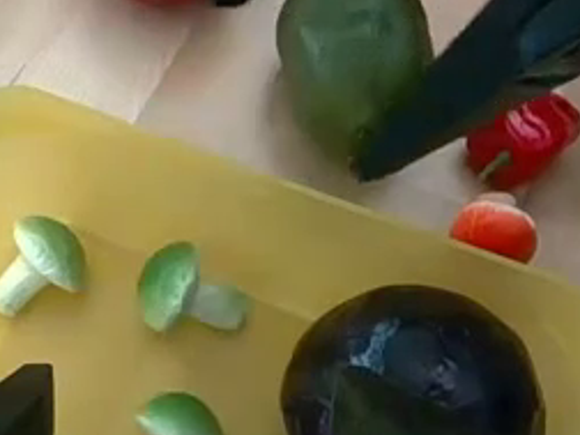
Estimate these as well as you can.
Along the optical axis, what's the offset from the surface at <341, 311> to the surface at <242, 95>?
Roughly 8.2 centimeters.
Of the surface at <436, 120> and the surface at <127, 187>, which sits deeper in the scene?
The surface at <127, 187> is the farther one.
If I drew a straight line from the surface at <369, 67> to the surface at <125, 348>, how long would it be?
Somewhere around 12.3 centimeters.
Let me know the depth of the surface at <369, 67>.
25.8 centimeters from the camera.
What's the camera's distance to the surface at <125, 348>?
Somewhere near 24.4 centimeters.
Checking: how far is the surface at <127, 187> from the surface at <242, 95>?
I get 7.5 centimeters.
